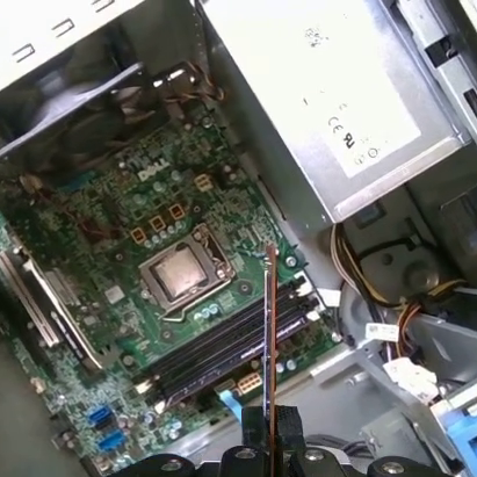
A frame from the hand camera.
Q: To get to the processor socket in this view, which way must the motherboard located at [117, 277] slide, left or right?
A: right
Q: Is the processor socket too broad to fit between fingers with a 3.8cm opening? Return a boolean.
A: True
